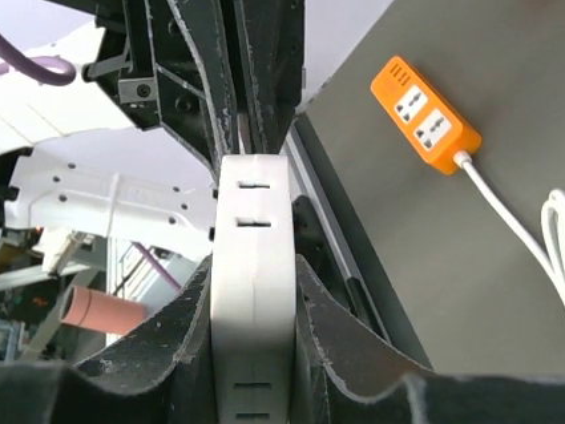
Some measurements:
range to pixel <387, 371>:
2.9in
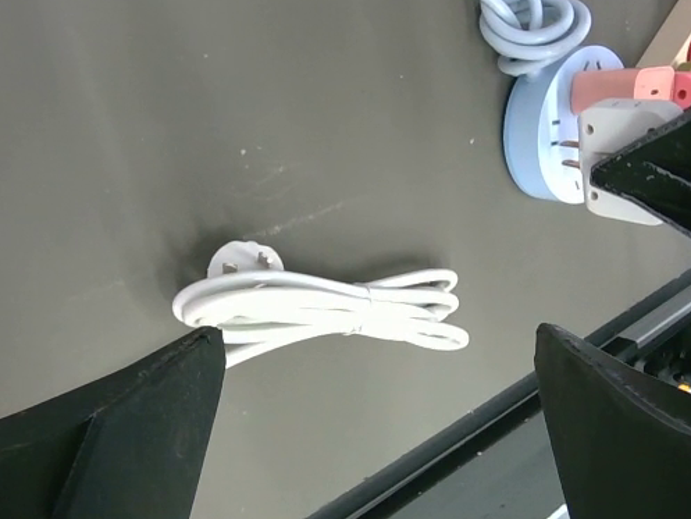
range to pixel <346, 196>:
11.8in
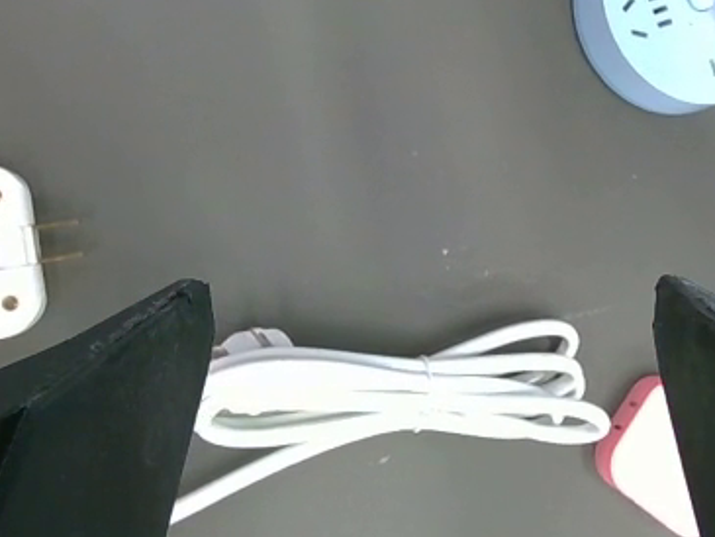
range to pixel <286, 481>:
13.0in
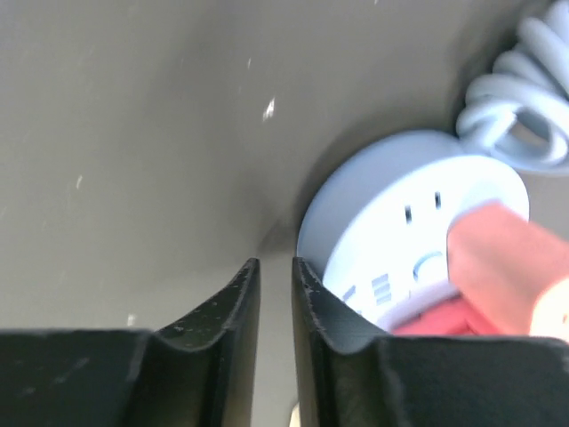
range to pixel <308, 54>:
4.7in
